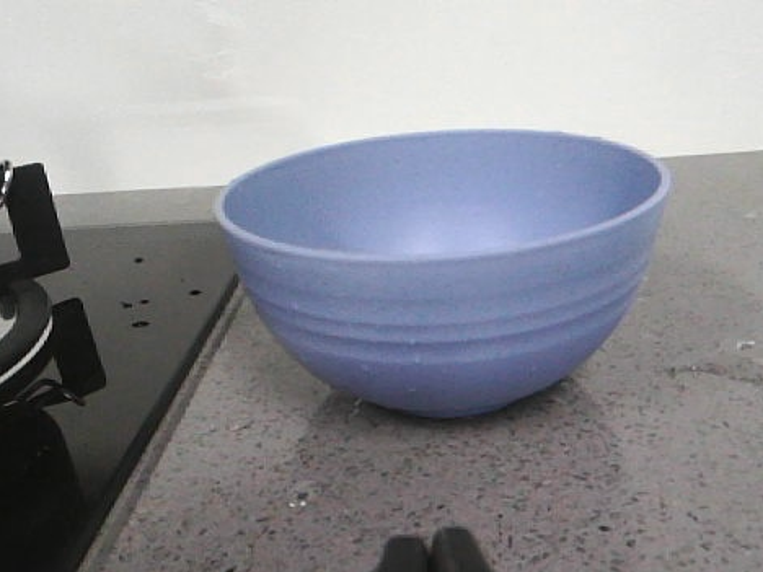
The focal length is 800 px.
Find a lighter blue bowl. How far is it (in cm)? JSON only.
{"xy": [437, 272], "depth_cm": 20.7}
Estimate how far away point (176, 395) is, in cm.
30.3
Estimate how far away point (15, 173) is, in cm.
35.0
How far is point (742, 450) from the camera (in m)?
0.251
